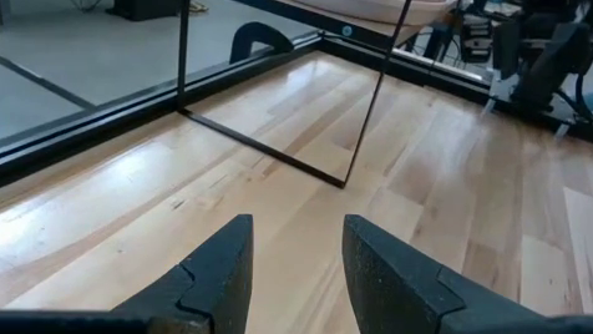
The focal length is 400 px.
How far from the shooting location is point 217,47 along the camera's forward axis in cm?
337.2

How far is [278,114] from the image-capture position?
493 mm

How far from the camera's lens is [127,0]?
3478mm

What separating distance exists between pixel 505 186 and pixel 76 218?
1.411ft

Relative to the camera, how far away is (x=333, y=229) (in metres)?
0.334

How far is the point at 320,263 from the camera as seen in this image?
29.9 centimetres

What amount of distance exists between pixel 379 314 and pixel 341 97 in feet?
1.696

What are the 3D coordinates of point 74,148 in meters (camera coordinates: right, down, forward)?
(-0.193, -0.016, 0.335)

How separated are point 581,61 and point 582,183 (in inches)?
5.76

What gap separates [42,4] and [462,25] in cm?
392.1

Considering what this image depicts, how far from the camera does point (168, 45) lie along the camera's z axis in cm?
319.4

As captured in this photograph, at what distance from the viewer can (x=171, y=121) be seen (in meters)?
0.421

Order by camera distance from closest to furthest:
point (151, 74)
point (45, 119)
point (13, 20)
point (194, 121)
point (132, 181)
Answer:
point (132, 181)
point (194, 121)
point (45, 119)
point (151, 74)
point (13, 20)

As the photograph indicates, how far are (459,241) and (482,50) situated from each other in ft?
0.999

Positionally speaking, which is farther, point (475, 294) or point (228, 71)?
point (228, 71)

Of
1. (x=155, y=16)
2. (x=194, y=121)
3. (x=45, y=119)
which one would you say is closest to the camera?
(x=194, y=121)

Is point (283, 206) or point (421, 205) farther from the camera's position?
point (421, 205)

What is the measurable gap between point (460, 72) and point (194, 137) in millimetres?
561

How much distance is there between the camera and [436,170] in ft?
1.517

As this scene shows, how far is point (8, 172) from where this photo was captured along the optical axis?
0.288m

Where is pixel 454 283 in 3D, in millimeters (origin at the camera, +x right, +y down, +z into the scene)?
(26, 20, 70)

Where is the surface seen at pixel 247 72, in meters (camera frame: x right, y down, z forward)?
(-0.070, -0.132, 0.560)
